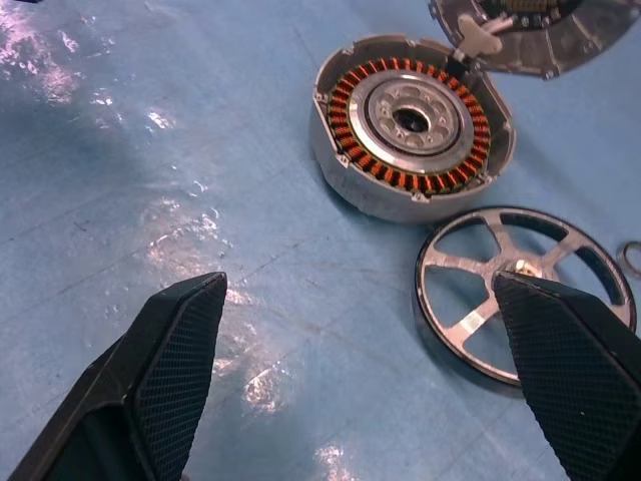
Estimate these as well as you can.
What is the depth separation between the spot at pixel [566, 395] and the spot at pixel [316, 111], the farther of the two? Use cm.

10.9 centimeters.

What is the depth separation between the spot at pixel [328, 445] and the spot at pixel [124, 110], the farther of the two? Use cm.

4.5 centimeters.

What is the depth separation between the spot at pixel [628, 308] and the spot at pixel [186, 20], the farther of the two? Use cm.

6.2 centimeters.

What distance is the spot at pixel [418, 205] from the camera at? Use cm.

17.5 centimeters.

